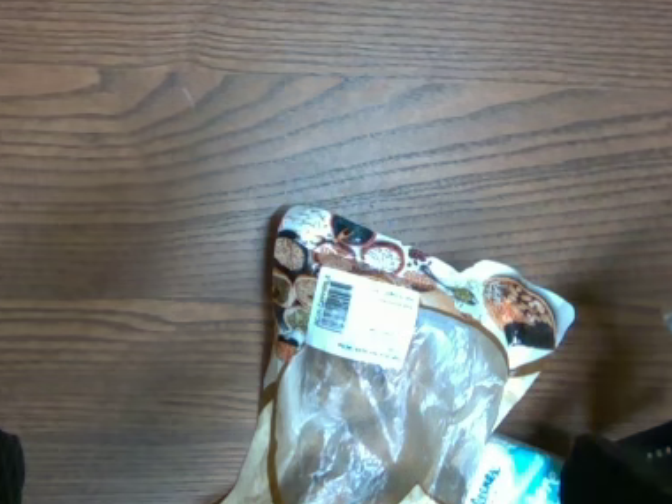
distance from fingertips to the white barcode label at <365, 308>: 17.9 cm
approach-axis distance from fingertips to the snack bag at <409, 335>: 15.6 cm
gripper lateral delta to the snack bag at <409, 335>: 5.7 cm right
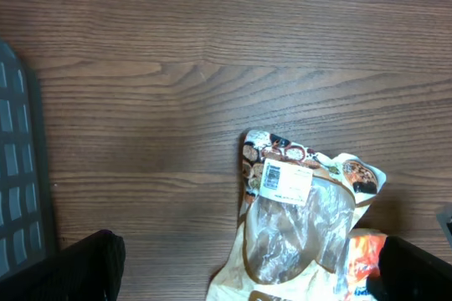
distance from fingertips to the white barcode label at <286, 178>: 17.9 cm
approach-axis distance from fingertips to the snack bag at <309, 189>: 15.6 cm
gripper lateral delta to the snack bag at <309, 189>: 5.9 cm right
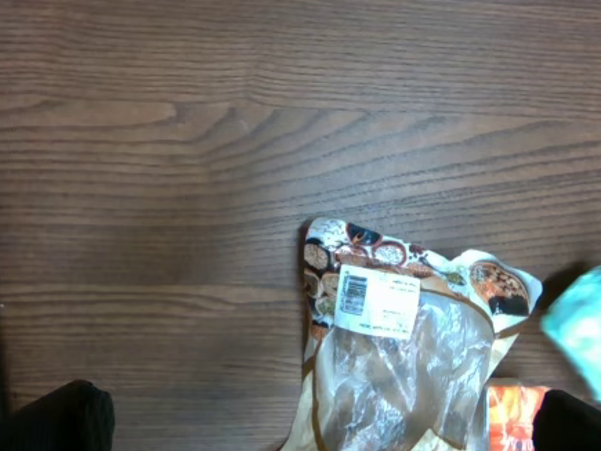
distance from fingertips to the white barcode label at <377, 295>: 17.9 cm
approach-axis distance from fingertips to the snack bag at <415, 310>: 15.7 cm
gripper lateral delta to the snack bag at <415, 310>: 5.8 cm right
